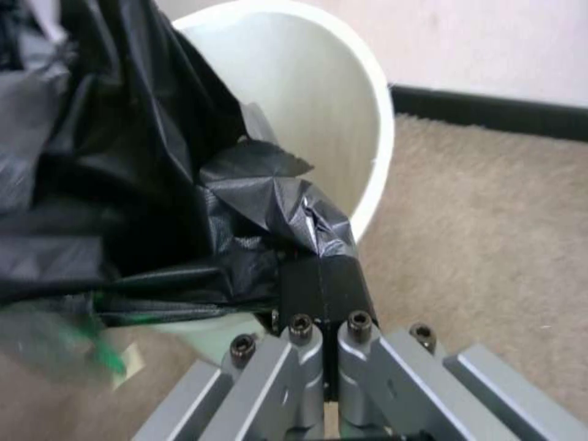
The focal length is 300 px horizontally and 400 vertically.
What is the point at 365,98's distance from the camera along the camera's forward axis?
0.828 ft

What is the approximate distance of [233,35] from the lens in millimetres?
306

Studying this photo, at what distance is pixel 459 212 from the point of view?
1.601 feet

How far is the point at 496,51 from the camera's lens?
0.47 metres

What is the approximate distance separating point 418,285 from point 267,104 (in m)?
0.29

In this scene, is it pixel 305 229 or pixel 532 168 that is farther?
pixel 532 168

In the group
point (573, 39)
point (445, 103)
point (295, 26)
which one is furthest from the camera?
point (445, 103)

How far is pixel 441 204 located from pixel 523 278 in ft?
0.46

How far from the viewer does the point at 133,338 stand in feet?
1.45

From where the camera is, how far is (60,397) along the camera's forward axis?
0.42 metres

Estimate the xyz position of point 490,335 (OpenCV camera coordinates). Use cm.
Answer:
(26.9, 11.8, 40.6)

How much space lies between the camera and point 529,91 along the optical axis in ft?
1.64

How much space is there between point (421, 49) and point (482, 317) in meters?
0.33

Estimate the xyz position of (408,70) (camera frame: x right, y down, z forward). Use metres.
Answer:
(0.202, -0.202, 0.527)

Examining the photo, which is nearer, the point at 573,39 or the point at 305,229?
the point at 305,229

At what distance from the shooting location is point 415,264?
458mm

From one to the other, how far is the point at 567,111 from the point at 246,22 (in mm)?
549

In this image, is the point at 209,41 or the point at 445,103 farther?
the point at 445,103

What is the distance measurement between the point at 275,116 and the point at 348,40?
0.12 m

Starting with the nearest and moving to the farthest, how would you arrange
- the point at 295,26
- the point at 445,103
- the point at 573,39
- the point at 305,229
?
the point at 305,229, the point at 295,26, the point at 573,39, the point at 445,103

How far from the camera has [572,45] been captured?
0.44 m

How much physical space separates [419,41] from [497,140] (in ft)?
0.67

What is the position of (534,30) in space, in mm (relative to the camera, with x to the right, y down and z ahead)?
(355, -214, 438)
